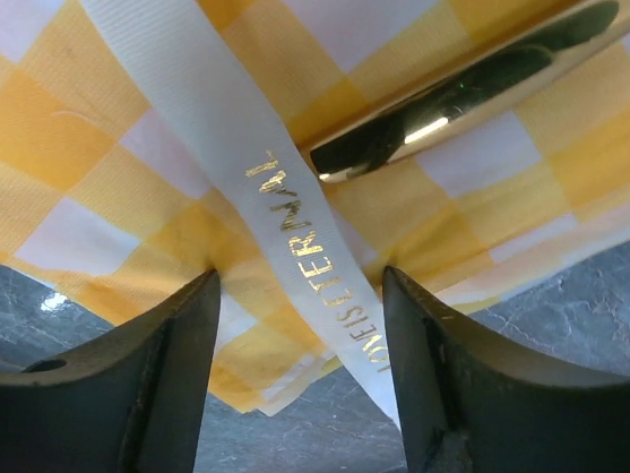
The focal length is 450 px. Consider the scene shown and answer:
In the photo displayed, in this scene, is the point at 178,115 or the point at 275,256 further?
the point at 275,256

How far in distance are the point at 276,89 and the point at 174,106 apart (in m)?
0.024

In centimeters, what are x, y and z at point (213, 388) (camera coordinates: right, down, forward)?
(-4.1, 6.1, 17.8)

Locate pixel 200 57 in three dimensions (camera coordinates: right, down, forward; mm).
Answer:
(-25, -39, 95)

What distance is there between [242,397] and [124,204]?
10.1 cm

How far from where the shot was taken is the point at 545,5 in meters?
0.094

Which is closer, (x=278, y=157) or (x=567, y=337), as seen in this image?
(x=278, y=157)

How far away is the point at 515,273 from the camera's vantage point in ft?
0.481

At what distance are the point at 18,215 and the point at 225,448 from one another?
6.73 inches

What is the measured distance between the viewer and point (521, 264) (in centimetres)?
14.4

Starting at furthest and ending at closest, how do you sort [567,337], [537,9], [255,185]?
[567,337] → [255,185] → [537,9]

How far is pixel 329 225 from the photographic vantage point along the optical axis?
0.126m

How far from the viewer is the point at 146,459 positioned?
0.264 feet

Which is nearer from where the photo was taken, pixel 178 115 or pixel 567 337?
pixel 178 115

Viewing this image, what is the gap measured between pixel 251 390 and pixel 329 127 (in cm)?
11.8

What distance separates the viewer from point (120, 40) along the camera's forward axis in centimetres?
9.2

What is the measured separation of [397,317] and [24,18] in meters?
0.115

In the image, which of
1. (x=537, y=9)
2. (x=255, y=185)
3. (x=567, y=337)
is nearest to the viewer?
(x=537, y=9)

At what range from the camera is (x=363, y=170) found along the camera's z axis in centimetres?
11.8

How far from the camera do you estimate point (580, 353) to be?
0.191 m

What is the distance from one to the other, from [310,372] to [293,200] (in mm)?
87

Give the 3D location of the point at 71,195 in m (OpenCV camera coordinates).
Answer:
(-0.065, -0.011, 0.116)

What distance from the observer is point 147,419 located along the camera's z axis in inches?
3.17
